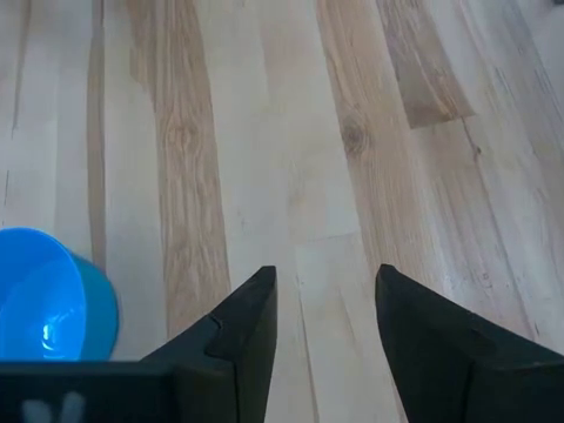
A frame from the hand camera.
Horizontal and vertical move so the jaws point at the blue mini bowl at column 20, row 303? Tell me briefly. Roughly 20.1cm to the left and 9.7cm down.
How far in the gripper's pointing direction does the blue mini bowl lie beyond the fingertips? Tell me briefly. About 13.1cm.
